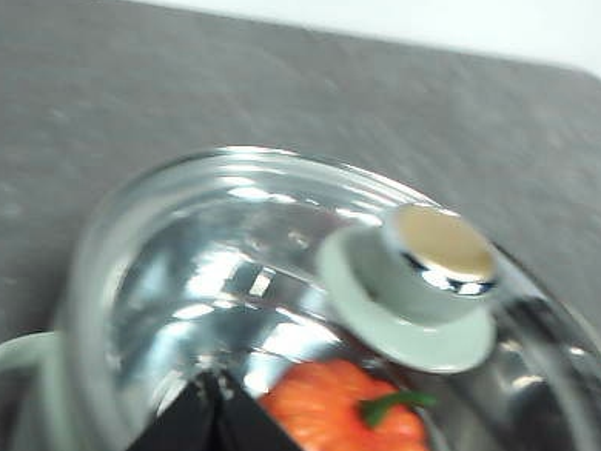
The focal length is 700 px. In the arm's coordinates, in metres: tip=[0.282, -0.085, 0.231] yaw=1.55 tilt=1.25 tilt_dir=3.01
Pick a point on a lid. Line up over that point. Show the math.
Lid: pixel (199, 271)
Going straight down, the gripper lands: below the image
Error right in the image ≈ 0.031 m
Error up in the image ≈ 0.176 m
Image right, in the arm's axes = (cos(yaw), sin(yaw)) = (cos(1.55), sin(1.55)) = (0.021, 1.000)
Image up, in the arm's axes = (-sin(yaw), cos(yaw)) = (-1.000, 0.021)
Move = error right · image right + error up · image up = 0.031 · (0.021, 1.000) + 0.176 · (-1.000, 0.021) = (-0.175, 0.035) m
Goal = tip + move = (0.282, -0.085) + (-0.175, 0.035) = (0.107, -0.050) m
Length of the move = √((-0.175)² + 0.035²) = 0.178 m
Lined up before the move (within 0.02 m)? 0.178 ≥ 0.02, so no
